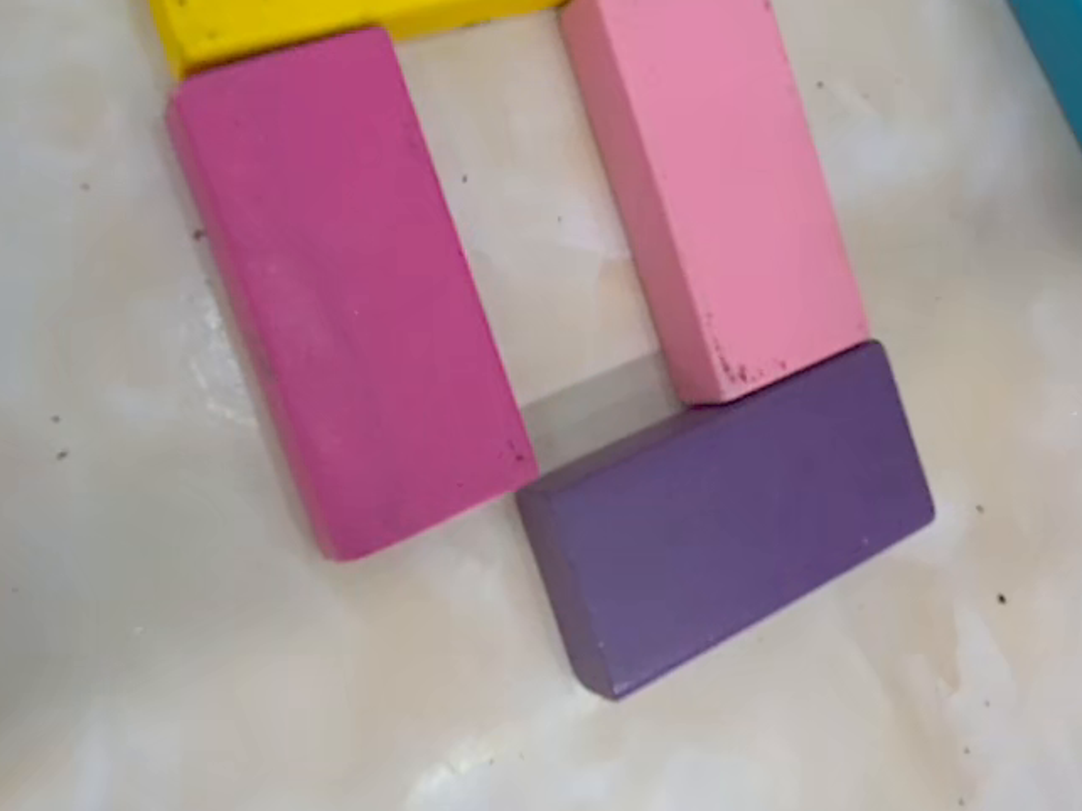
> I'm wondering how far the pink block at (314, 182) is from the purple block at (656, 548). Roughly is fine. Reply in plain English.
About 6 centimeters apart.
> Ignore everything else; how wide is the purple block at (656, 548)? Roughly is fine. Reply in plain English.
That'd be about 3 centimeters.
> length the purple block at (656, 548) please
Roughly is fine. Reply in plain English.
around 6 centimeters
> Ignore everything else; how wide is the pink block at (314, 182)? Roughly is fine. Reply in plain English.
Maybe 3 centimeters.
